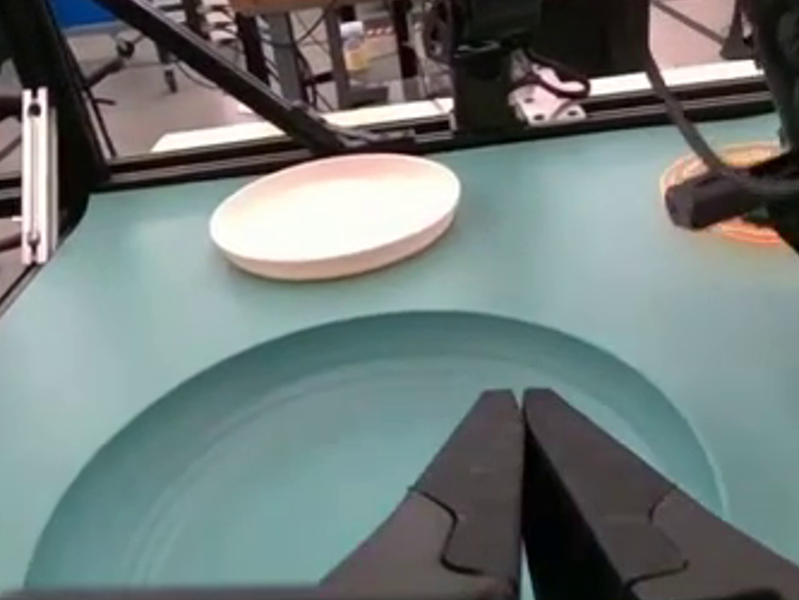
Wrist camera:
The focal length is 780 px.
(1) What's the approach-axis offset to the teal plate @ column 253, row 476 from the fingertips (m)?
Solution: 0.190 m
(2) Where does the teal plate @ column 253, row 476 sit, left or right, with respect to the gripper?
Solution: left
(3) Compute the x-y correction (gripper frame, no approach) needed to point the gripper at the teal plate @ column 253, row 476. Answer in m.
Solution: 0.097 m to the left, then 0.135 m down
